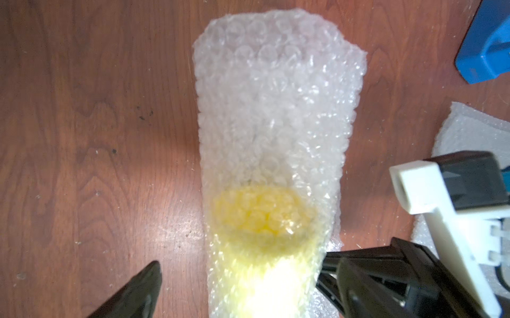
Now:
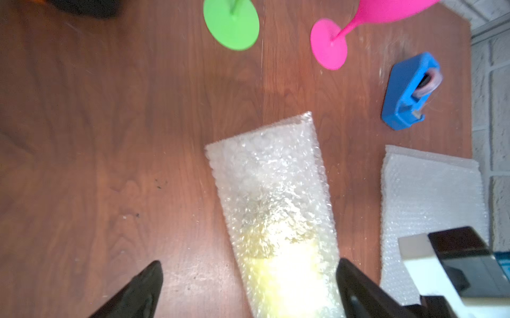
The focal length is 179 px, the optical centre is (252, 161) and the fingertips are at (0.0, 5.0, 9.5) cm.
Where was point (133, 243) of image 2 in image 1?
[109, 185]
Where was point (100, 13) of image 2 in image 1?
out of view
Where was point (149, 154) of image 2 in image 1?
[127, 68]
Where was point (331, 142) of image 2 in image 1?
[380, 87]
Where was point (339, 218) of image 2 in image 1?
[370, 189]
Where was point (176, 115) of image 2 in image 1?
[166, 14]
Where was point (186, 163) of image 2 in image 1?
[179, 90]
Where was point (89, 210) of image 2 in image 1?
[49, 134]
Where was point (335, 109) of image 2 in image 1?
[395, 39]
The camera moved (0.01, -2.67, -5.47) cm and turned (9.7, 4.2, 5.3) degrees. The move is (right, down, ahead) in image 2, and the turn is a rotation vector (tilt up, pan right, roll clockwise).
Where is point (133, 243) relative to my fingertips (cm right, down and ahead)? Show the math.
In image 1: (109, 185)
Lens distortion: small
Corrected for the turn = (109, 185) rotated by (-9.7, -4.2, -5.3) degrees = (83, 235)
Shift in x = 83 − 133 = -50 px
Pixels from centre = 83 − 252 = -169 px
Depth = (focal length × move right − pixels from centre × move ahead) ÷ shift = (179 × 0.01 − (-169) × (-5.47)) ÷ (-50) = (1.79 − 924.43) ÷ (-50) = -922.64 ÷ (-50) = 18.5 cm
Right of the camera ≈ -12.4 cm
Down from the camera ≈ 7.9 cm
Offset = (right, down, depth) − fingertips = (-12.4, 7.9, 18.5) − (0.0, 5.0, 9.5) = (-12.4, 2.9, 9.0) cm
Would the fingertips close on that exact spot? no
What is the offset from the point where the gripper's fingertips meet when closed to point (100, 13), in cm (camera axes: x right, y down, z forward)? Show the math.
In image 1: out of view, so can't triangulate
Estimated depth ≈ 17.1 cm
Right of the camera ≈ -14.5 cm
Down from the camera ≈ -13.4 cm
Offset = (right, down, depth) − fingertips = (-14.5, -13.4, 17.1) − (0.0, 5.0, 9.5) = (-14.5, -18.4, 7.6) cm
Would the fingertips close on that exact spot? no
